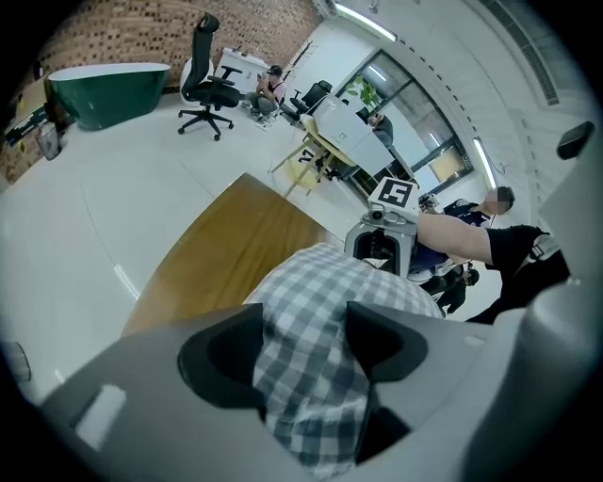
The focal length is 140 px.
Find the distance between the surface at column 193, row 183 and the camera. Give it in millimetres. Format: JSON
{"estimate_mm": 875}
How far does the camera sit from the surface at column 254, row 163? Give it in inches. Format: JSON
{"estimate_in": 53.3}
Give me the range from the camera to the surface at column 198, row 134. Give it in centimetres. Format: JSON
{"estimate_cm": 103.0}
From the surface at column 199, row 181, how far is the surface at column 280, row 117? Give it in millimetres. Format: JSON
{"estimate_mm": 2354}
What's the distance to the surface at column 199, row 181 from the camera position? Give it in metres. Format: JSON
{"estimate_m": 0.907}
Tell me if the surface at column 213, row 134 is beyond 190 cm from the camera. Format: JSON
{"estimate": false}
